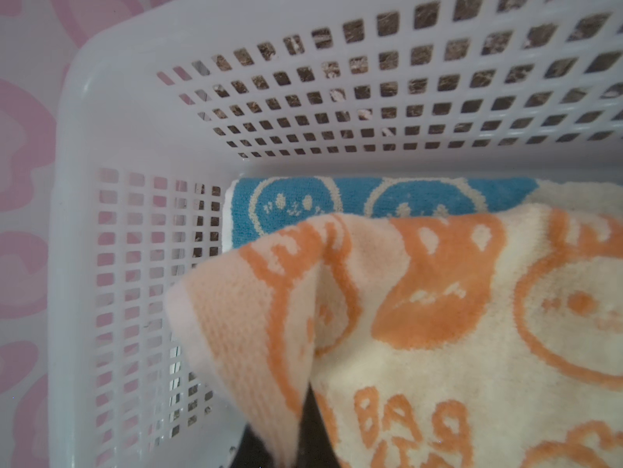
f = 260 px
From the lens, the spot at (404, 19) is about 8 centimetres away.
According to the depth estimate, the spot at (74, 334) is 12 centimetres from the camera.
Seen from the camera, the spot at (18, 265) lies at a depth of 16 centimetres.
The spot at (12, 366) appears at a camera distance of 16 centimetres.
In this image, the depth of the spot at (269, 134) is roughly 15 centimetres.
